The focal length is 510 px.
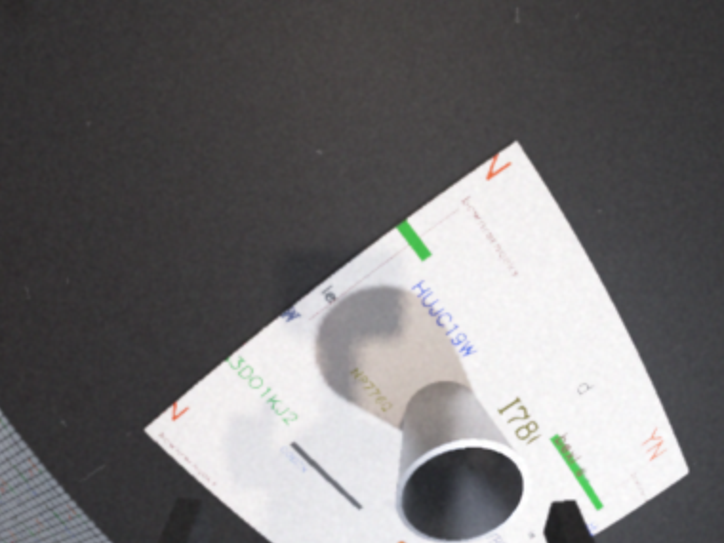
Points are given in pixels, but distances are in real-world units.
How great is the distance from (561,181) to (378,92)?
110 mm

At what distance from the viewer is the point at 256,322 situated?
289 millimetres

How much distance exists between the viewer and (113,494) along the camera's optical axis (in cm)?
32.5

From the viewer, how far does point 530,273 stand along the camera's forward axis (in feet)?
0.91

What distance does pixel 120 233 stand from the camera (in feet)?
0.90

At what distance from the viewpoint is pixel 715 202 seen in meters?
0.27

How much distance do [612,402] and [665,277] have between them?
3.58 inches

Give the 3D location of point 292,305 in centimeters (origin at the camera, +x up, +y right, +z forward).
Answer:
(-1.9, -3.9, 28.6)

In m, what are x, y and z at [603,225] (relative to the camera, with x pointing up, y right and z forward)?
(0.031, 0.138, 0.273)

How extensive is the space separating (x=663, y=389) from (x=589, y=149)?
0.17 metres

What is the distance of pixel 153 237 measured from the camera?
0.28 metres

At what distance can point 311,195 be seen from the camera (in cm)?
27.0

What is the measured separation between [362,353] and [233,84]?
167 mm

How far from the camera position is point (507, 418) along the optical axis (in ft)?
1.00
